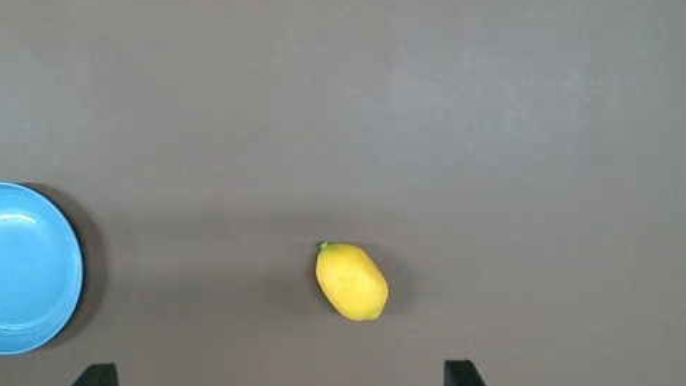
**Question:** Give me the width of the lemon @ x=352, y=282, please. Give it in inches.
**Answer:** The lemon @ x=352, y=282: about 2.3 in.

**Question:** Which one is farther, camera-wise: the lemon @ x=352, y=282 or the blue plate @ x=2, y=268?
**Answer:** The blue plate, I'd say.

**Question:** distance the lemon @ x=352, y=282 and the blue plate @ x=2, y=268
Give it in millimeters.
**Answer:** About 414 mm.

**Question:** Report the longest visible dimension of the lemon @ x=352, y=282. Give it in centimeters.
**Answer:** 9.1 cm end to end.

